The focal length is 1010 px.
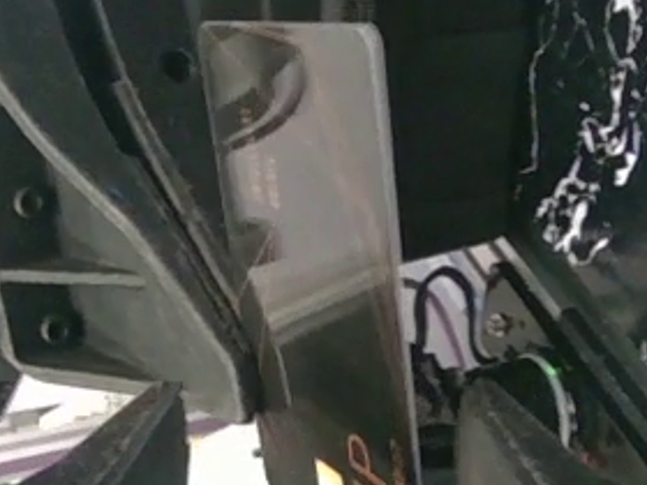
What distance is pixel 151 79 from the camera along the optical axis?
0.693ft

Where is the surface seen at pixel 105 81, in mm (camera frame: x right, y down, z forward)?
(-46, -33, 211)

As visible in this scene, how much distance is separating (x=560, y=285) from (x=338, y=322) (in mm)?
436

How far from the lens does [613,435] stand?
1.753 feet

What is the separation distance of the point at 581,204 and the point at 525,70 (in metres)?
0.087

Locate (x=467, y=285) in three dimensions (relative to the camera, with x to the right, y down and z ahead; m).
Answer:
(0.094, 0.028, 0.648)

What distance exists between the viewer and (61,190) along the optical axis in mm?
218

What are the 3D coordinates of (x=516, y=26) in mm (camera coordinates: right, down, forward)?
(106, -118, 550)

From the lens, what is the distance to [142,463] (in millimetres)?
107

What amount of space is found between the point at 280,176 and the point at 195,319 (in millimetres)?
35

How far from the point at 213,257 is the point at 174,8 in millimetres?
66

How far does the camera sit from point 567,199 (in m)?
0.544

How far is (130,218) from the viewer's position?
19.1 cm

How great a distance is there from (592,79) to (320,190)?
382mm

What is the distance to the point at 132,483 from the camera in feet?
0.332

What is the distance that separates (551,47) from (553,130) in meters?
0.045

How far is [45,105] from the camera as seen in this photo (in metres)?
0.201

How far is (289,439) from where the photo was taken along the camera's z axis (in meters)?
0.174
